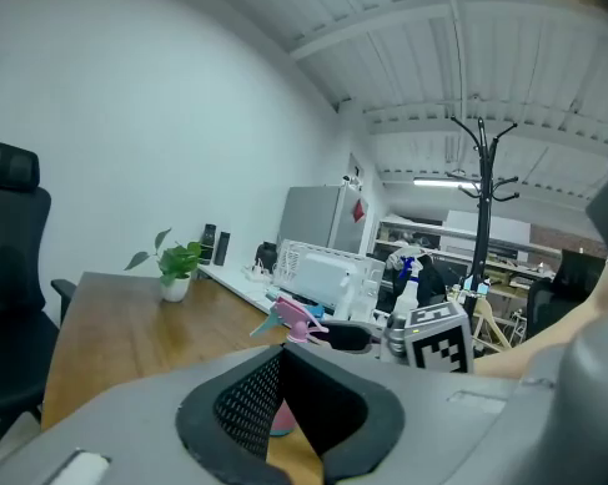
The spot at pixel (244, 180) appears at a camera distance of 120.2 cm.
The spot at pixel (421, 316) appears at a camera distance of 17.9 cm.
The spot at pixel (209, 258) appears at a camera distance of 100.6 cm.
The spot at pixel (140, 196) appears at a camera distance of 71.9 cm.
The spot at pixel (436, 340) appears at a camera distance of 14.0 cm.
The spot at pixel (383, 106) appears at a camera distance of 194.0 cm.
